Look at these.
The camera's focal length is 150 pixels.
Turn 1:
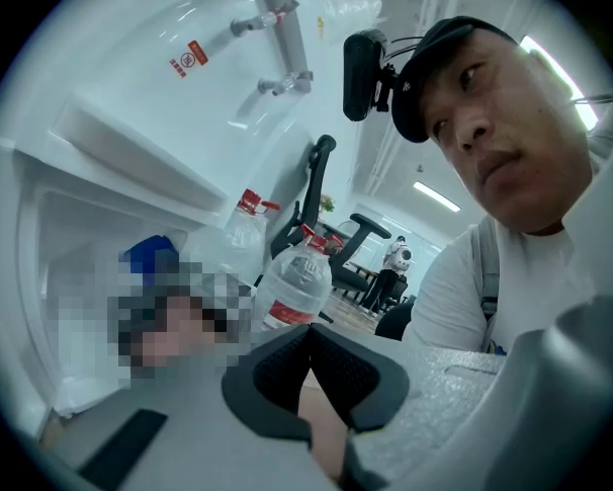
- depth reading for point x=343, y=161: 1820 mm
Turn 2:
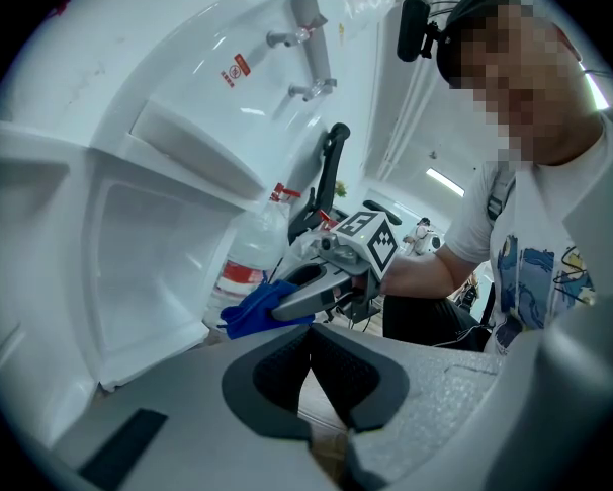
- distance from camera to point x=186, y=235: 311 mm
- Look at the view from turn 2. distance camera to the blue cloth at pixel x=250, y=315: 158 mm
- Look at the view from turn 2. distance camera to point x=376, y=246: 179 mm
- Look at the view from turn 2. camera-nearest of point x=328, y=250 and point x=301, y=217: Point x=328, y=250
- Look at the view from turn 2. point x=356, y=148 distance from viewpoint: 1810 mm
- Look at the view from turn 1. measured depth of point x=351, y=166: 2432 mm
